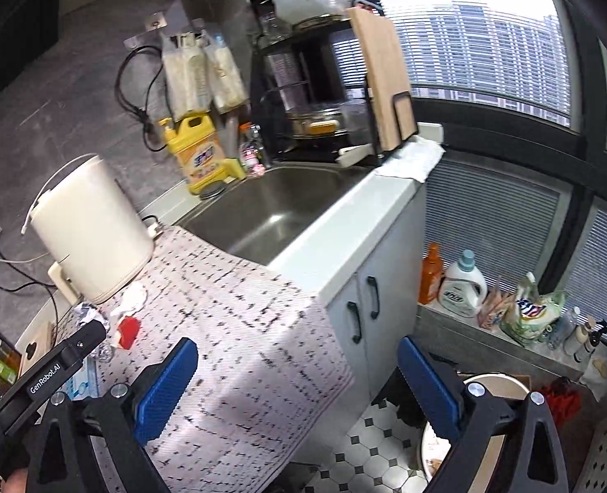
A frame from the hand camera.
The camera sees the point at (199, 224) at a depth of 0.593 meters.
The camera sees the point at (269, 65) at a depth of 0.586 meters.
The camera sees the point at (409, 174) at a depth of 0.454 meters.
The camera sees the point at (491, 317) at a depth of 0.636 meters.
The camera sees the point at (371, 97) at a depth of 0.401 meters.
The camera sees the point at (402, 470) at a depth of 0.648 meters.
